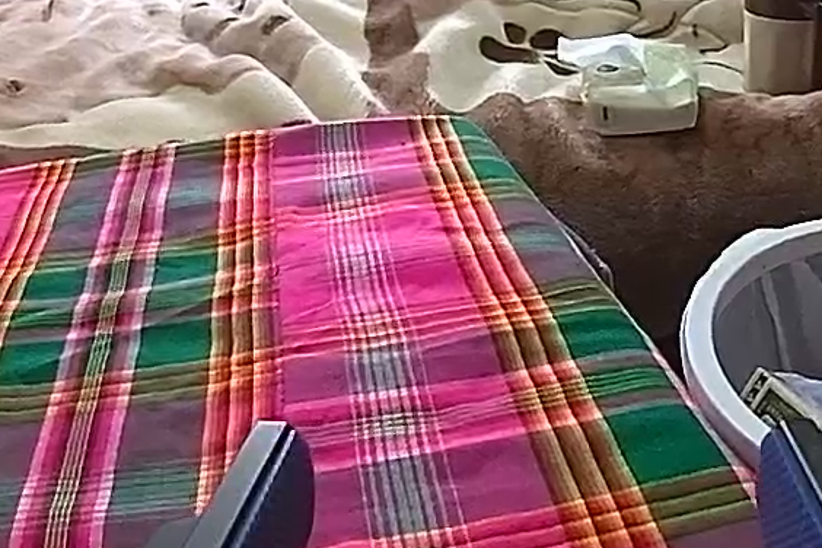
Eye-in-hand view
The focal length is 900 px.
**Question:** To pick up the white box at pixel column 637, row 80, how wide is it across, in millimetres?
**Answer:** Around 106 millimetres across.

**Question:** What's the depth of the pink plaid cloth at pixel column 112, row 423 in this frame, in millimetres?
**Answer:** That's 336 millimetres.

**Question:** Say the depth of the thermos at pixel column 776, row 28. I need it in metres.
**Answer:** It's 0.862 metres away.

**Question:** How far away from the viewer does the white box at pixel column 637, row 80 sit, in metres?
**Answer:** I'd estimate 0.782 metres.

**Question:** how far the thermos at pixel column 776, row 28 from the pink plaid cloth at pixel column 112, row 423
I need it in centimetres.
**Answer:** ~72.0 centimetres

